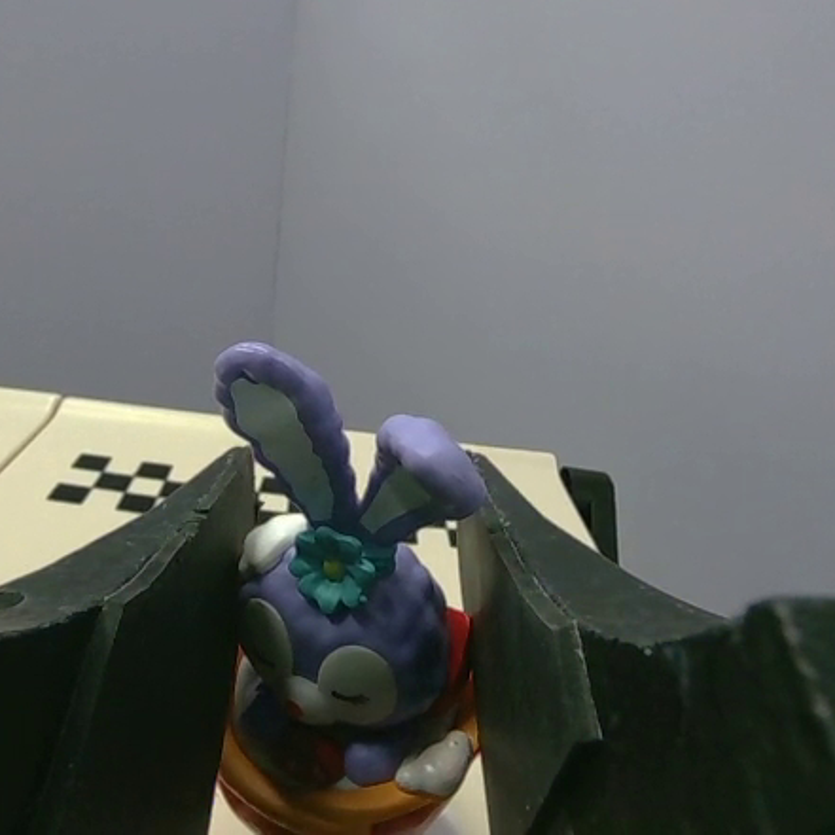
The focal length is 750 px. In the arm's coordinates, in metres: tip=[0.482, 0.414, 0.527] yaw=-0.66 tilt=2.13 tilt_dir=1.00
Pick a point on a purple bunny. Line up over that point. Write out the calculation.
Purple bunny: pixel (339, 631)
Spot straight below the gripper: (309, 772)
Offset right in the picture ≈ 0.000 m
Offset up in the picture ≈ -0.044 m (measured parallel to the ground, though from here the point appears above the landing spot)
Picture right, in the arm's axes = (cos(yaw), sin(yaw)) = (cos(-0.66), sin(-0.66)) = (0.790, -0.613)
Picture up, in the arm's axes = (-sin(yaw), cos(yaw)) = (0.613, 0.790)
Move = offset right × picture right + offset up × picture up = 0.000 × (0.790, -0.613) + (-0.044) × (0.613, 0.790) = (-0.027, -0.035) m
New position = tip + move = (0.482, 0.414) + (-0.027, -0.035) = (0.455, 0.379) m
Length of the move = √((-0.027)² + (-0.035)²) = 0.044 m
Lined up before the move (within 0.02 m)? 0.044 ≥ 0.02, so no
